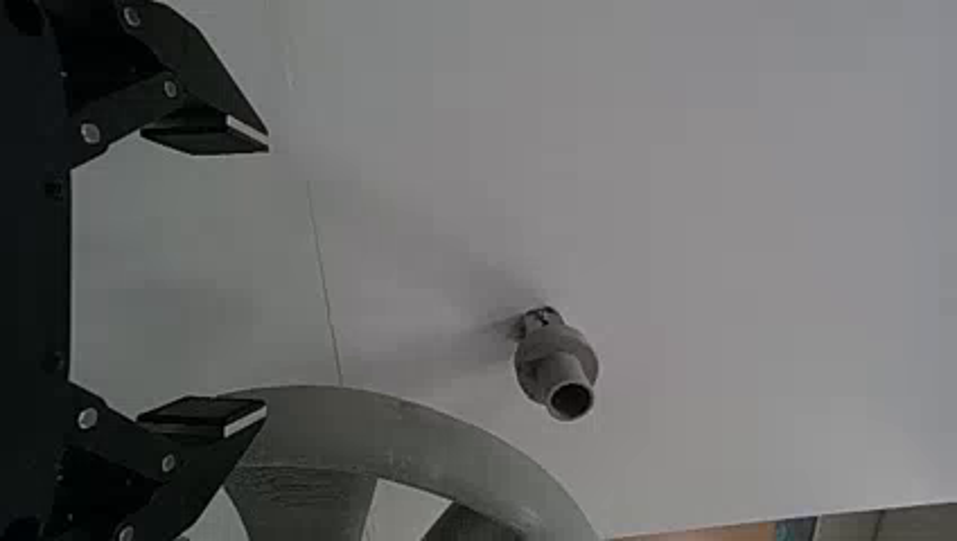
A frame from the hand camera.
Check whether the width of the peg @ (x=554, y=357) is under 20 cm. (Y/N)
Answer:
Y.
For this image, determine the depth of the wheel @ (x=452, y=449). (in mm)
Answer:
193 mm.
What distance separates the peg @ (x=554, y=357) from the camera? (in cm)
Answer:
37.7 cm.
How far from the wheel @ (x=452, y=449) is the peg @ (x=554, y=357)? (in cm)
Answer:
19.7 cm.
